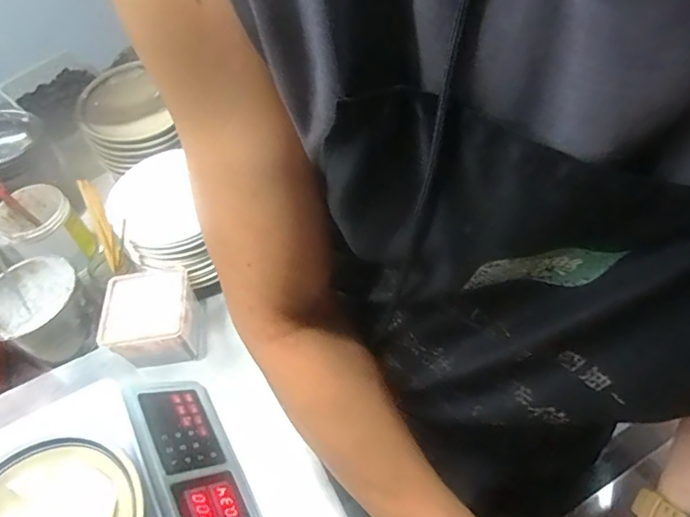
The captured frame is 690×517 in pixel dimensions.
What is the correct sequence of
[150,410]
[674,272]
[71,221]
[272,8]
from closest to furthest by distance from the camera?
[272,8]
[674,272]
[150,410]
[71,221]

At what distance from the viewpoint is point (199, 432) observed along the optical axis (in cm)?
64.9

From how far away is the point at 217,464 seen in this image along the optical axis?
629 mm

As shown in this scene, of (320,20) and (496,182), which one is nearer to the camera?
(320,20)

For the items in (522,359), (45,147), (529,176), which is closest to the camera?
(529,176)

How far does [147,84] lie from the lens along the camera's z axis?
89.9cm

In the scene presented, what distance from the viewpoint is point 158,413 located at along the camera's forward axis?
638mm

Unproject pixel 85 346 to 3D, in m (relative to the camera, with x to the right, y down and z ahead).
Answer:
(-0.399, 0.136, 0.790)

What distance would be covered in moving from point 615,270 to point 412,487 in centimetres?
22.0

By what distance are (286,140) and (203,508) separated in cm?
48.1

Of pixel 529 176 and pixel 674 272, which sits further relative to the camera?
pixel 674 272

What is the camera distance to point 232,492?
61.3cm

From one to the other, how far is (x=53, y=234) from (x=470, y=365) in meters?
0.741

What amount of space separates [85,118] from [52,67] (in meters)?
0.487

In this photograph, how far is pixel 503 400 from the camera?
383mm

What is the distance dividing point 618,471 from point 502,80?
53.1 cm

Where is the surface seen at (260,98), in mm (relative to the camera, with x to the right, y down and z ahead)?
(-41, -79, 251)

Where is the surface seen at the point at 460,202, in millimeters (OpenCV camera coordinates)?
(58, -28, 255)

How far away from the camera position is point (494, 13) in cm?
19.4

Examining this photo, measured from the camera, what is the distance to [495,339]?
1.127 ft

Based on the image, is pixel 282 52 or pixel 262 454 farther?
pixel 262 454

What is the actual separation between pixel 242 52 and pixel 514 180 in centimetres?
13.8

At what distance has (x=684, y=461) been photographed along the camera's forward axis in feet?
1.374
